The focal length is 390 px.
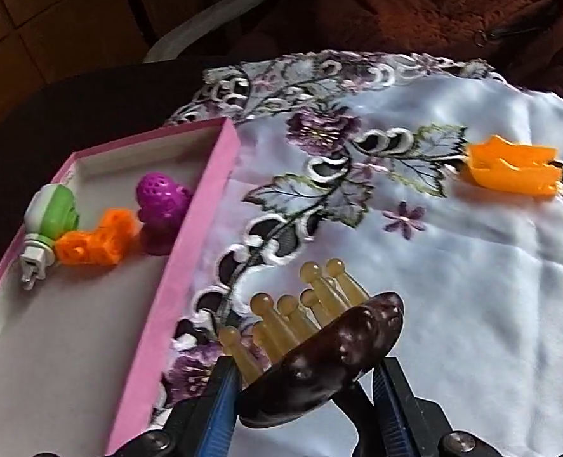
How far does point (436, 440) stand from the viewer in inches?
2.86

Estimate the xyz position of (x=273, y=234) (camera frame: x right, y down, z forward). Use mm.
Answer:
(-5, 4, 255)

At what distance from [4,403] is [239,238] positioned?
215mm

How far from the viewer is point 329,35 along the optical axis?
1.895 ft

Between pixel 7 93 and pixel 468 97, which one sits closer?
pixel 468 97

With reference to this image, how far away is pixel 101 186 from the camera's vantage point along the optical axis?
34.8cm

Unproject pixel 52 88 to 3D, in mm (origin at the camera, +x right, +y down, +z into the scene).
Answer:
(-503, -317, 712)

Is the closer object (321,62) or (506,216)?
(506,216)

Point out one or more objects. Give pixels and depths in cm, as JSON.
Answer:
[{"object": "dark brown massage brush", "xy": [331, 354], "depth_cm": 9.5}, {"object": "brown jacket", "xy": [468, 11], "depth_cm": 50.8}, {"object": "pink-rimmed tray", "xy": [207, 214], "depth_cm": 26.4}]

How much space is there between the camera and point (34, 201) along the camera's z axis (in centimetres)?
27.2

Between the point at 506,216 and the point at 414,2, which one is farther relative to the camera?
the point at 414,2

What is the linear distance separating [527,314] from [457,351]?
0.05 metres

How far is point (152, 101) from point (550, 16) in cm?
57.6

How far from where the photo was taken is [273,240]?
0.830ft

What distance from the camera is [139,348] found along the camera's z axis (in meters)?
0.18

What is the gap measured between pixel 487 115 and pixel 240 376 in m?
0.29

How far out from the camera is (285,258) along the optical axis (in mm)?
244

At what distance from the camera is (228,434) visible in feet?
0.31
